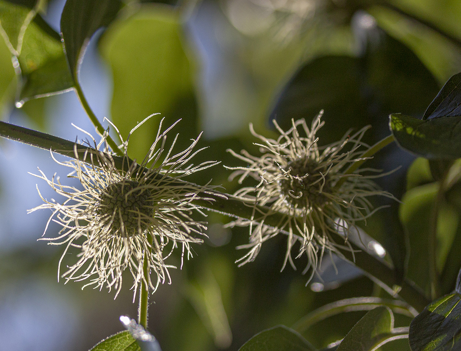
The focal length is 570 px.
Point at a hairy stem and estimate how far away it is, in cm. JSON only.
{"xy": [144, 291], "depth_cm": 11.5}
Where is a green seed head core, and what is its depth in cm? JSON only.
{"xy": [126, 207], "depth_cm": 11.6}
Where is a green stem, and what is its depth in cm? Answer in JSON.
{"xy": [433, 245], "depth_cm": 13.0}
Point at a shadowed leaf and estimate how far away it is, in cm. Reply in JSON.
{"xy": [277, 341], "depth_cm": 11.9}
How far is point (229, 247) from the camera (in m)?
0.178
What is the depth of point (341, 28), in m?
0.200
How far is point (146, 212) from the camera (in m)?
0.117
